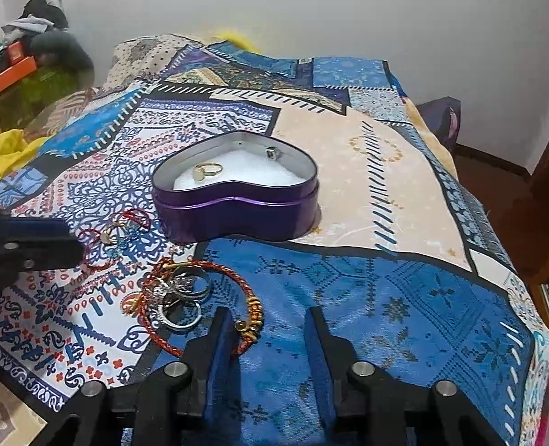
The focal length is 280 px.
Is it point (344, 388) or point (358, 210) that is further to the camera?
point (358, 210)

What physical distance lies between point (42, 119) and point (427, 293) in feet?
4.493

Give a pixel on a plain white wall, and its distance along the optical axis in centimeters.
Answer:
(364, 15), 103.8 centimeters

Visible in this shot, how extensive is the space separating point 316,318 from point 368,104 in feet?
1.886

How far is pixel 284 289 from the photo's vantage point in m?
0.132

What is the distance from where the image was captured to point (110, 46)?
3.967 ft

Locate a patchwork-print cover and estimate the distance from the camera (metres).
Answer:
(387, 265), 0.141 metres

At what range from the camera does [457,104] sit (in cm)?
107.2

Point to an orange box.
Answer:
(15, 70)

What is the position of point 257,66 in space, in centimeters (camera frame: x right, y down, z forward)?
(-4.4, -44.1, 70.1)

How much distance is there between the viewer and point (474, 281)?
0.139 metres

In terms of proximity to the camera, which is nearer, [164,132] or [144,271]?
[144,271]

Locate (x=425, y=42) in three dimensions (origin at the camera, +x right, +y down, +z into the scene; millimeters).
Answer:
(771, -940, 1063)

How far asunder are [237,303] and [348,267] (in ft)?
0.195

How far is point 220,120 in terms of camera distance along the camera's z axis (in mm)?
278

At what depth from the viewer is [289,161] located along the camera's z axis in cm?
19.2

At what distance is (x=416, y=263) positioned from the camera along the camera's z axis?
14.2 cm

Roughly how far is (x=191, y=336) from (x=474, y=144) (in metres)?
1.933

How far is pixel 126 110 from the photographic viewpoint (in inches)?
11.40

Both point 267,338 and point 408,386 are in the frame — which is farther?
point 267,338
